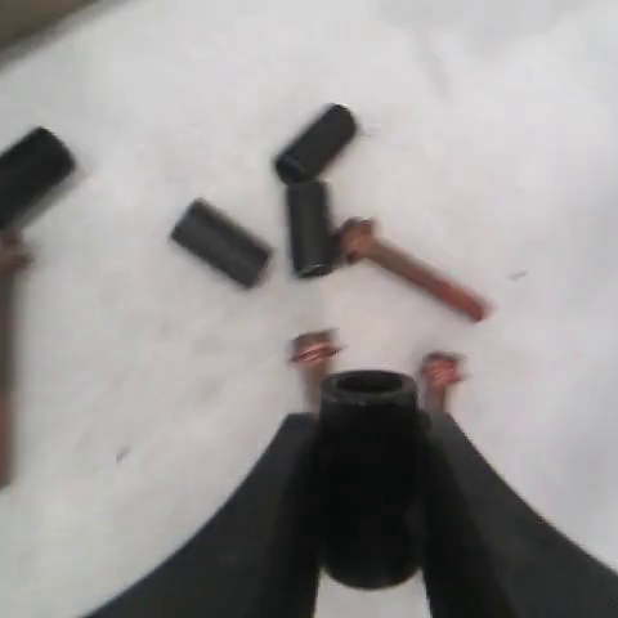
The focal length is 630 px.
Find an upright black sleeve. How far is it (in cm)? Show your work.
Position in the image: (368, 496)
Endpoints: (364, 589), (370, 371)
Size in the image = √((370 - 364)² + (589 - 371)²) = 218 px
Real size ≈ 3.6 cm
Distance = focal length × real size / size in the image = 630 × 3.6 / 218 = 10.4 cm
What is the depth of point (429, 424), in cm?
10.9
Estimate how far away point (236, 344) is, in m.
0.282
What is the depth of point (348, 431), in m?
0.103
